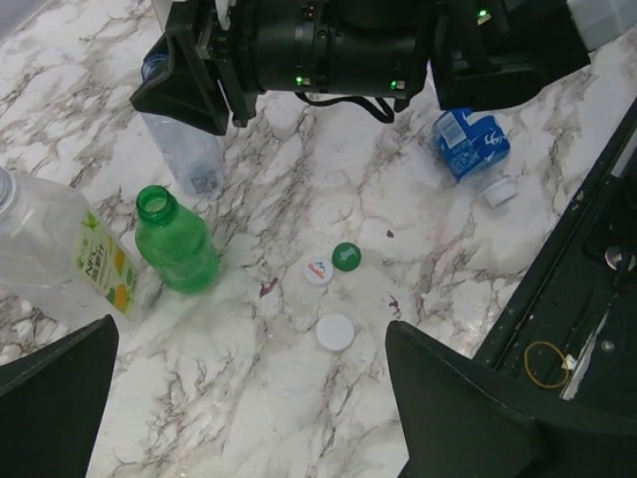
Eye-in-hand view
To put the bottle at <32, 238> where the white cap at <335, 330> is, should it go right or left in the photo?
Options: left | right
right
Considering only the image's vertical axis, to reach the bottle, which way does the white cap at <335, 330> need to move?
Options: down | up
up
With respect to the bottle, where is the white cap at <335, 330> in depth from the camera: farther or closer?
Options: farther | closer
farther
